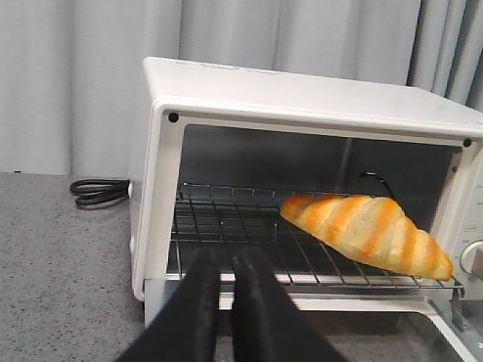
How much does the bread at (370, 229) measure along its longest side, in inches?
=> 5.7 inches or so.
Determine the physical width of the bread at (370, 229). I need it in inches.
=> I'd estimate 2.4 inches.
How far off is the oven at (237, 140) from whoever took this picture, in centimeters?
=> Estimated at 58.3 centimeters.
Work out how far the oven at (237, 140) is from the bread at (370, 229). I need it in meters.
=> They're about 0.215 meters apart.
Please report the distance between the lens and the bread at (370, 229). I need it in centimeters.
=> Somewhere near 41.7 centimeters.
